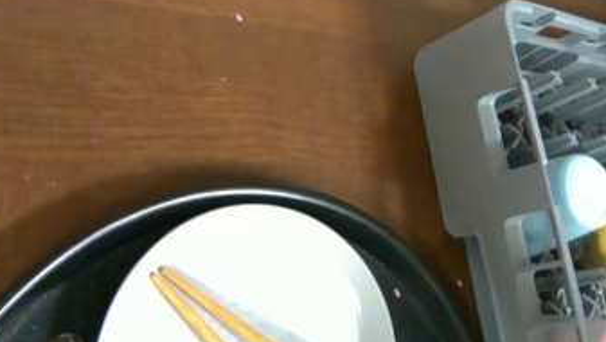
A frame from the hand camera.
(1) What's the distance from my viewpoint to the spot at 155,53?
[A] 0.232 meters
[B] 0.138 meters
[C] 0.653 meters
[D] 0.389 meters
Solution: D
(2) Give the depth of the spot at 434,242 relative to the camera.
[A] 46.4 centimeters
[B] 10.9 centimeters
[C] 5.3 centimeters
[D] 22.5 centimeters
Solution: A
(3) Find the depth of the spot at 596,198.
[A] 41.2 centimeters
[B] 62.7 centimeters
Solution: A
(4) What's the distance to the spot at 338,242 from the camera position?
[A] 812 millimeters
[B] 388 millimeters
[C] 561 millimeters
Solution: B
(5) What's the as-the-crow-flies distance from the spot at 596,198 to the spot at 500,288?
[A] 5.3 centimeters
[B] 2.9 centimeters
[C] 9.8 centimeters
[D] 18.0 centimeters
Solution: C
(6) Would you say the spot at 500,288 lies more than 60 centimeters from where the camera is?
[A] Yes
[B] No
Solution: B
